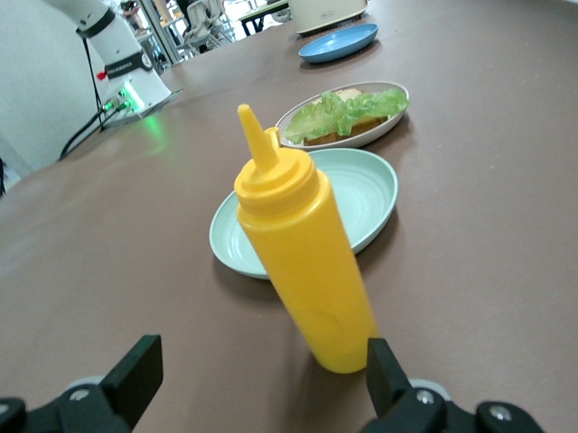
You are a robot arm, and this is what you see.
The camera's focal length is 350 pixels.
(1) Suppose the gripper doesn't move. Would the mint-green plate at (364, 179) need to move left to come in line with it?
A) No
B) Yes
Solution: B)
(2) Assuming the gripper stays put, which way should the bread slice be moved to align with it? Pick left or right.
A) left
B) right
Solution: A)
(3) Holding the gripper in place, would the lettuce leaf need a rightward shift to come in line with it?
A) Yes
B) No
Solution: B)
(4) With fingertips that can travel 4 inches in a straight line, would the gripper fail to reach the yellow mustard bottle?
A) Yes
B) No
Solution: B)
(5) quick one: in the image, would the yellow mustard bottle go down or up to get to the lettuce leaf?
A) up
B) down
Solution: A)
